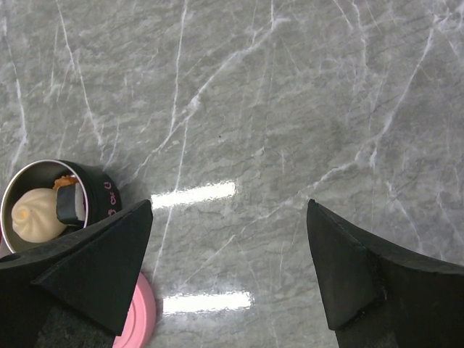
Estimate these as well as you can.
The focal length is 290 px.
Is the target, the beige dumpling @ (36, 224), left or right of where the fingers are?
(a) left (b) right
(a)

Guess how far the pink lid @ (139, 326) is from the lens.
(a) 0.075 m (b) 0.320 m (c) 0.155 m (d) 0.036 m
(b)

Right or left: which way to slide the gripper toward the pink lid @ (139, 326)?
(a) left (b) right
(a)

How far does the hand need to go straight ahead to be even with the beige dumpling @ (36, 224)?
(a) 0.063 m (b) 0.008 m (c) 0.032 m (d) 0.016 m
(a)

